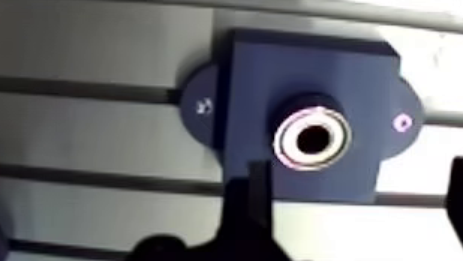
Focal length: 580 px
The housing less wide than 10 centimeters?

yes

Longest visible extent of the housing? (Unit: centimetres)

approximately 11.9 centimeters

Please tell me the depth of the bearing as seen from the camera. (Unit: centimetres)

approximately 26.2 centimeters

